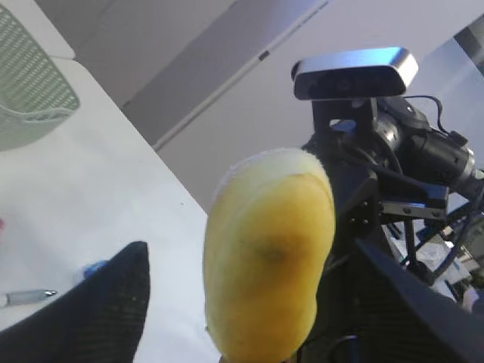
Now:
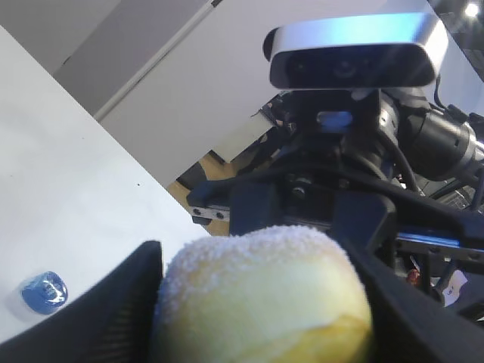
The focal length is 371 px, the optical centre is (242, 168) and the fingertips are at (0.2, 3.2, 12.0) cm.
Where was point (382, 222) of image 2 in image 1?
[365, 182]
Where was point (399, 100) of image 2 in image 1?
[401, 120]
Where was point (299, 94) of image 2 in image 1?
[317, 105]
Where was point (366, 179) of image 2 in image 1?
[362, 161]
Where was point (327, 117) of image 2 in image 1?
[337, 123]
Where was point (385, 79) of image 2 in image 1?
[372, 91]
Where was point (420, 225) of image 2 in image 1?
[399, 196]
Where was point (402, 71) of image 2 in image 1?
[383, 85]
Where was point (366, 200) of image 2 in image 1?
[356, 170]
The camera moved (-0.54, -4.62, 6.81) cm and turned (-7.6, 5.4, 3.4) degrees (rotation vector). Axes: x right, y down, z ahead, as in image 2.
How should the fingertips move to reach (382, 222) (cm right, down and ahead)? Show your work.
Match in image 1: (365, 182)
Lens distortion: small
With the camera's turn undone = (365, 182) rotated by (7.6, -5.4, -3.4) degrees = (327, 127)
Parallax in y = 127 − 222 = -95 px
Pixels from centre = 127 − 168 = -41 px
Depth = (focal length × move down − pixels from centre × move ahead) / parallax = (371 × (-4.62) − (-41) × 6.81) / (-95) = (-1714.02 − (-279.21)) / (-95) = -1434.81 / (-95) = 15.1 cm
Right of the camera = (x − centre x) × depth / focal length = (382 − 242) × 15.1 / 371 = 5.7 cm
Down from the camera = (y − centre y) × depth / focal length = (222 − 168) × 15.1 / 371 = 2.2 cm
Offset = (right, down, depth) − fingertips = (5.7, 2.2, 15.1) − (0.2, 3.2, 12.0) = (5.5, -1.0, 3.1) cm
Would closing now pinch that exact spot? no
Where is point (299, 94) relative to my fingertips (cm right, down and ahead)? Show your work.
Match in image 1: (317, 105)
Lens distortion: small
With the camera's turn undone = (317, 105) rotated by (7.6, -5.4, -3.4) degrees = (278, 51)
Parallax in y = 51 − 94 = -43 px
Pixels from centre = 51 − 168 = -117 px
Depth = (focal length × move down − pixels from centre × move ahead) / parallax = (371 × (-4.62) − (-117) × 6.81) / (-43) = (-1714.02 − (-796.77)) / (-43) = -917.25 / (-43) = 21.3 cm
Right of the camera = (x − centre x) × depth / focal length = (299 − 242) × 21.3 / 371 = 3.3 cm
Down from the camera = (y − centre y) × depth / focal length = (94 − 168) × 21.3 / 371 = -4.2 cm
Offset = (right, down, depth) − fingertips = (3.3, -4.2, 21.3) − (0.2, 3.2, 12.0) = (3.1, -7.4, 9.3) cm
Would closing now pinch that exact spot? no
